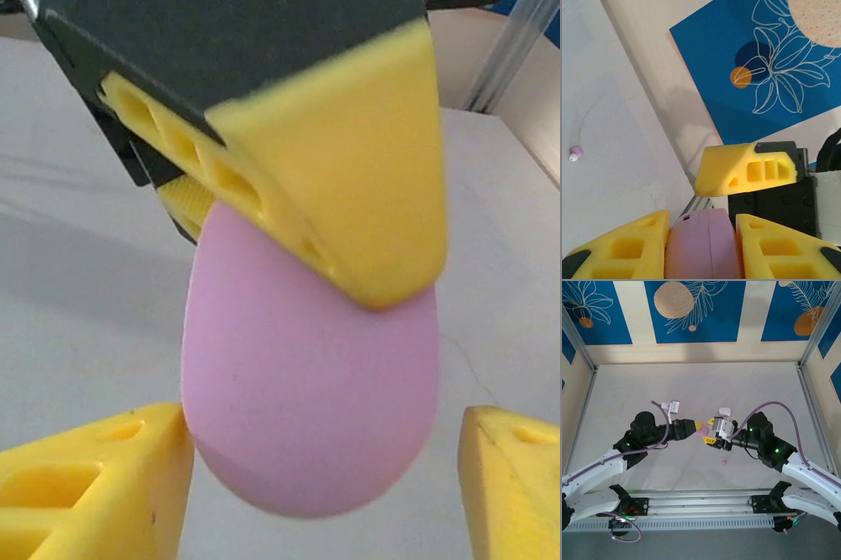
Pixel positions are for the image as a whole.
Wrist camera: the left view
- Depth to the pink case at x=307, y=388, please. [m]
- 0.083 metres
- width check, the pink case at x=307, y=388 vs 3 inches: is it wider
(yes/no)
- no
